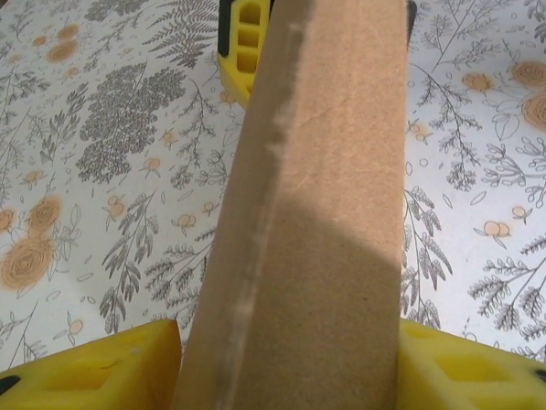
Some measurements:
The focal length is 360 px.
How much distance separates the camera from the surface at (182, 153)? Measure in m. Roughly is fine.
0.30 meters

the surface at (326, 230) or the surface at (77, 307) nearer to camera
the surface at (326, 230)

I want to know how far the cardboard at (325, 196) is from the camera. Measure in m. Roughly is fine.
0.08 meters

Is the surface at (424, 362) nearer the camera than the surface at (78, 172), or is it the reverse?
the surface at (424, 362)

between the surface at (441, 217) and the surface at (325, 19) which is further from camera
the surface at (441, 217)

